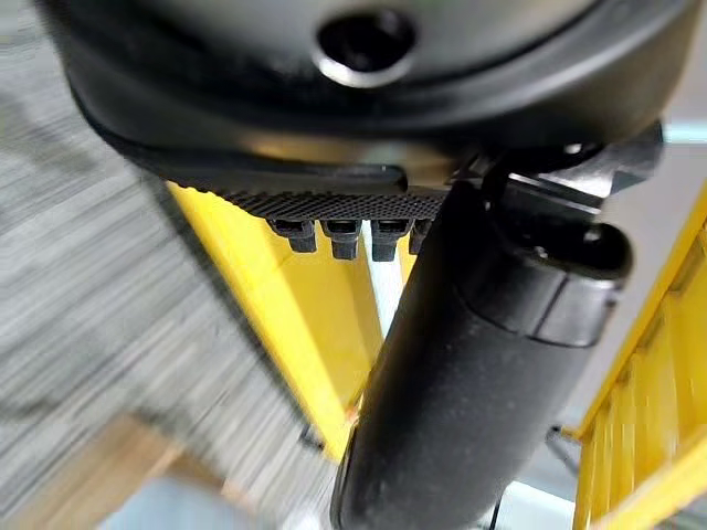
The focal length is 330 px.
1. Taking depth into account, what's the distance between the surface at (394, 377) and the surface at (209, 340)? (Unit: cm) A rough figure will do. Leave out the unit.
95
2. Need to know the nearer one: the surface at (384, 417) or the surface at (209, 340).
surface at (384, 417)
3. How far apart are the surface at (129, 248) and the surface at (384, 417) in real space, point to point? (Unit: cm) A rough figure will do. Leave out the unit.
80
4. Compute the depth of the surface at (476, 318) in camera coordinates. (Unit: cm) A rough figure will do. Leave out the unit.
6
